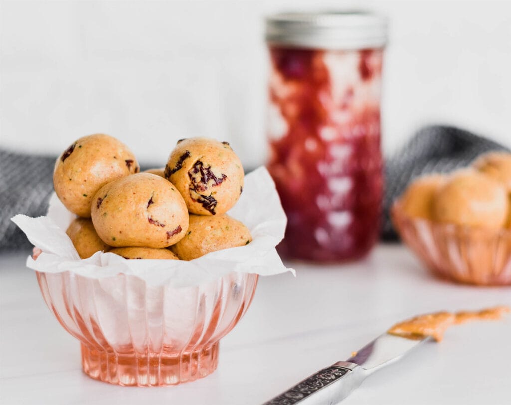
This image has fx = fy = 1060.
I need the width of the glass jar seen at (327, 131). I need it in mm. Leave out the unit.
80
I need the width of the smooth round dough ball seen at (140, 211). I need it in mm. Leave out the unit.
46
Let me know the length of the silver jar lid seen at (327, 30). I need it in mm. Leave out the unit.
83
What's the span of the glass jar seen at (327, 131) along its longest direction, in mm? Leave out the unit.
177
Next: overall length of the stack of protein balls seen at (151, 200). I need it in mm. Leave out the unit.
89
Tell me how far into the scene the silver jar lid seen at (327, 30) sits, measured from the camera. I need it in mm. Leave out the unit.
734
